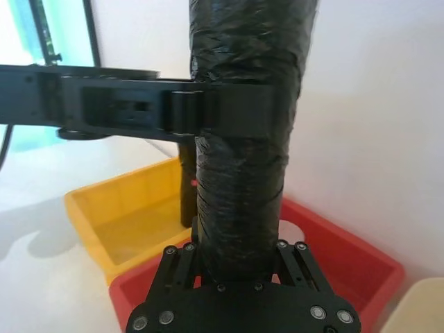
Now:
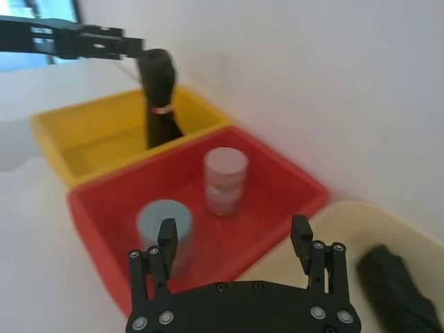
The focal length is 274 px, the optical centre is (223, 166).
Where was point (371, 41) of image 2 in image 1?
[432, 106]
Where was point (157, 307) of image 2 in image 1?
on the gripper
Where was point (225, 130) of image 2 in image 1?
hidden
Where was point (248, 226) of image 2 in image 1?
hidden
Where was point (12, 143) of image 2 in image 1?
[41, 223]
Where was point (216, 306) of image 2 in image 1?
on the gripper
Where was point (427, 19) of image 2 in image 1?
out of view
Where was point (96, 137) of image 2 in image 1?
[126, 211]
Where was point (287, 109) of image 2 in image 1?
[336, 176]
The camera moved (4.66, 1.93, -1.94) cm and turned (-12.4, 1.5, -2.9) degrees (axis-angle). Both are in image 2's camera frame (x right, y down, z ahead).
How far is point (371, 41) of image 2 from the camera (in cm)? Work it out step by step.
Match in image 1: (432, 106)
Lens distortion: small
Corrected for the turn = (432, 106) rotated by (12.4, -1.5, 2.9) degrees = (439, 53)
Disparity in x = 439 - 371 = 68 px
Pixels from centre = 439 - 223 = 216 px
Depth = (focal length × move right - pixels from centre × move ahead) / disparity = (274 × 4.66 - 216 × (-1.94)) / 68 = (1276.84 - (-419.04)) / 68 = 1695.88 / 68 = 24.9 cm
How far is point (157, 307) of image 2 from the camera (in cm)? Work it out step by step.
Match in image 1: it moves with the camera, so can't triangulate
Estimated depth ≈ 10.6 cm
